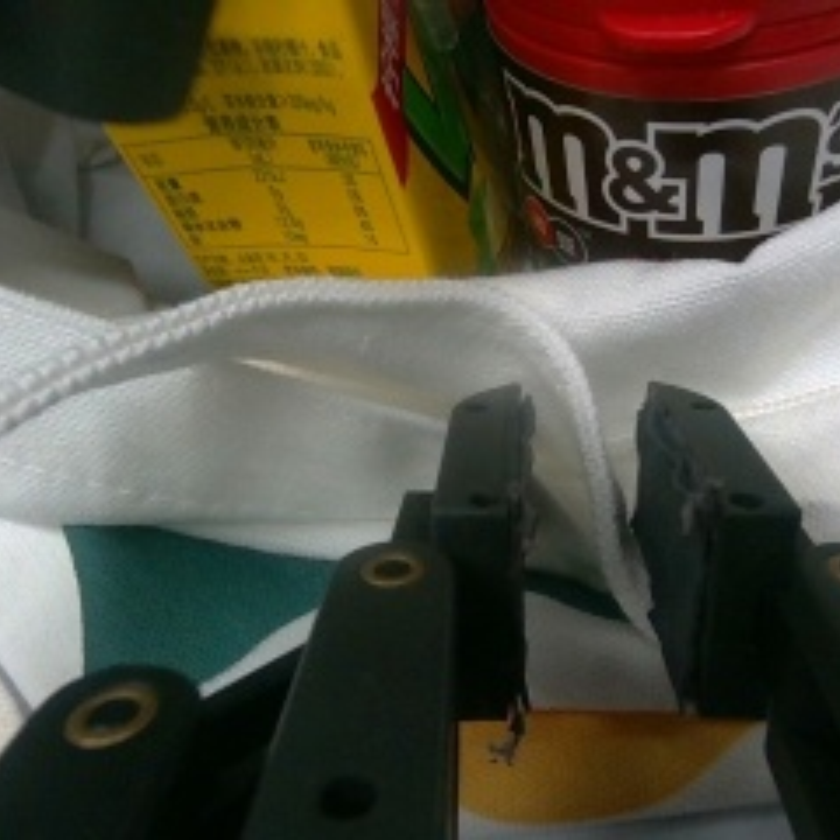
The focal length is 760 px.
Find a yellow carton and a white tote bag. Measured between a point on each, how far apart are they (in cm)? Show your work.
Yellow carton: pixel (302, 173), depth ≈ 10.4 cm
White tote bag: pixel (82, 463), depth ≈ 11.2 cm
Difference across the image ≈ 5.3 cm
Depth difference = 11.2 - 10.4 = 0.8 cm
Straight-line distance = √(difference across the image² + depth difference²) = √(5.3² + 0.8²) = 5.4 cm
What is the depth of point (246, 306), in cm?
7.5
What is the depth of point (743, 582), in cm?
7.0
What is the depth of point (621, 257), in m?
0.117
